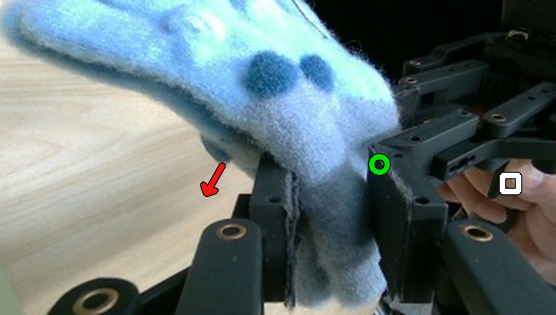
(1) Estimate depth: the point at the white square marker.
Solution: 0.147 m.
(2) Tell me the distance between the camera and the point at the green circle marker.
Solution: 0.086 m.
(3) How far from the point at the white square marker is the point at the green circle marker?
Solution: 0.097 m.
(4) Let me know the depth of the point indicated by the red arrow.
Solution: 0.263 m.
